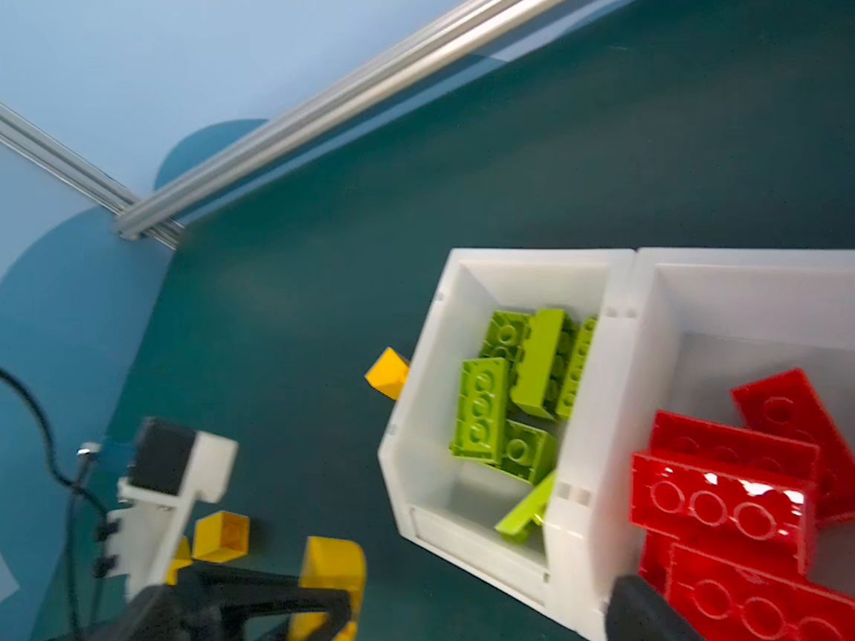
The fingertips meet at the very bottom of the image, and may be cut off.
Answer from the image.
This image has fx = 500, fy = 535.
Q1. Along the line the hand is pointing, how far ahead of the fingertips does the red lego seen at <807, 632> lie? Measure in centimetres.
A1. 5 centimetres

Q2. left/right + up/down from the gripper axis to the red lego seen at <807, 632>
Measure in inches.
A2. Right by 6 inches; down by 3 inches

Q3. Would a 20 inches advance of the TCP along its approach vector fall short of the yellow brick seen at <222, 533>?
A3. No

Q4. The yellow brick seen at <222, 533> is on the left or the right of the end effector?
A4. Left

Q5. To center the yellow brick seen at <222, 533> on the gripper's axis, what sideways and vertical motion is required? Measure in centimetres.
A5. Left by 13 centimetres; down by 28 centimetres

